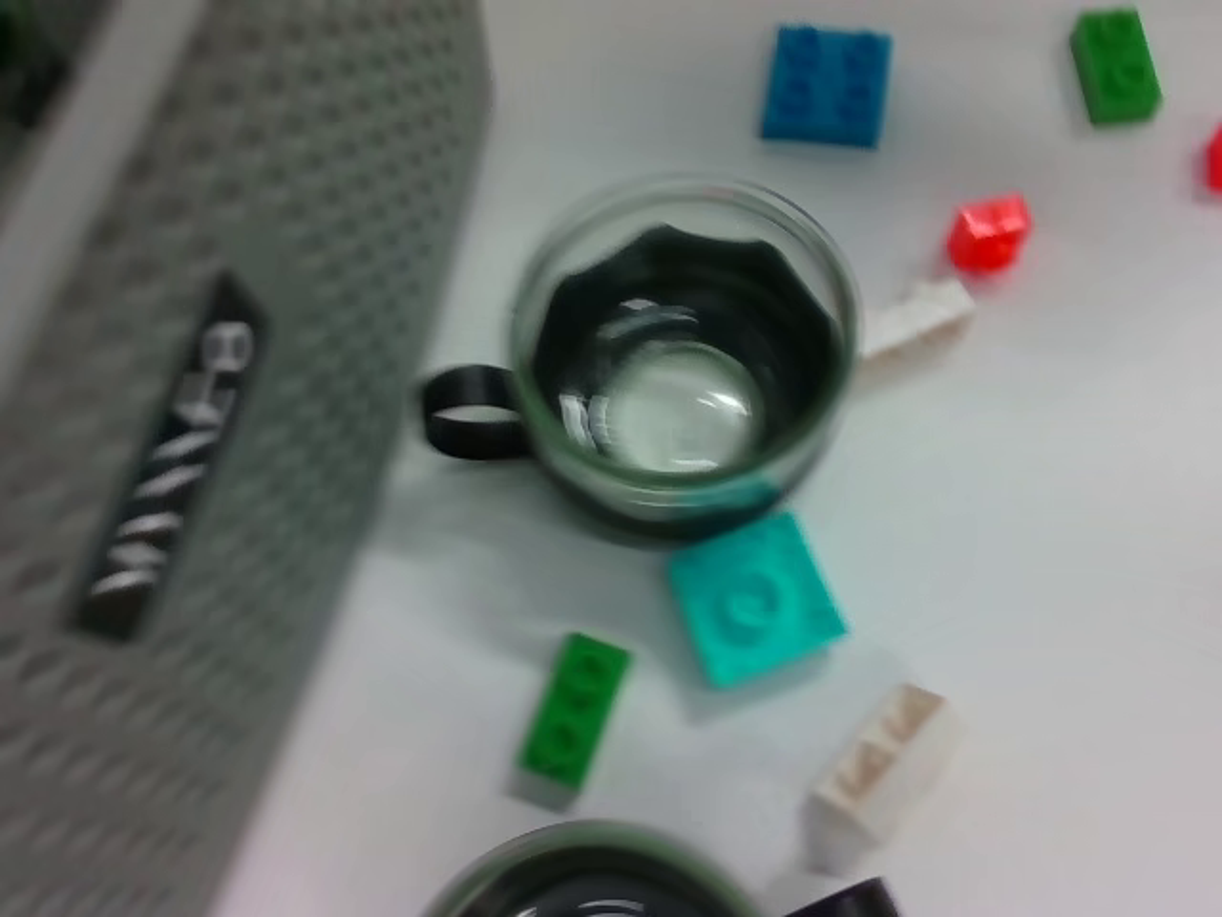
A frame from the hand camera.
Q1. Imagine looking back at the camera from the far side of the scene. Would the green brick at 562,744 be on your left or right compared to the blue block at 757,606?
A1. Right.

Q2. Facing the camera, which way do I nudge the green brick at 562,744 so it gets nearer the blue block at 757,606, my left or right?
A2. Left.

